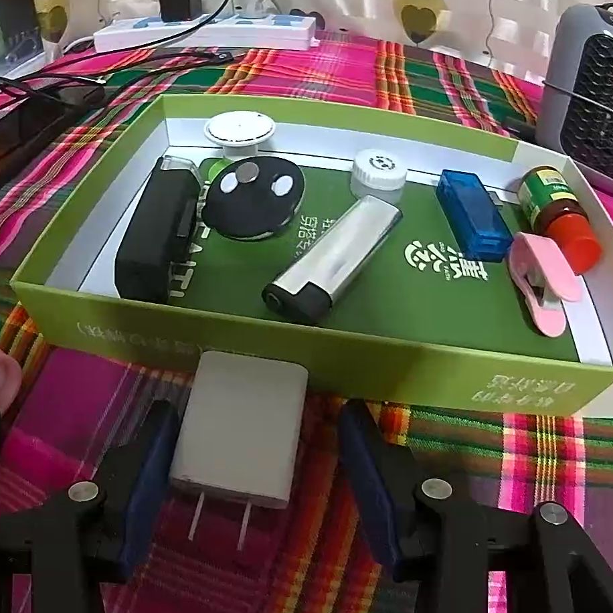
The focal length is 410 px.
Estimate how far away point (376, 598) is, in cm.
9.1
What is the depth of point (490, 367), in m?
0.10
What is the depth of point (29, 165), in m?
0.23
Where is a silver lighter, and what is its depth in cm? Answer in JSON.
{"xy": [308, 289], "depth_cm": 14.4}
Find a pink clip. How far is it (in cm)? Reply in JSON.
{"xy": [542, 274], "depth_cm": 13.5}
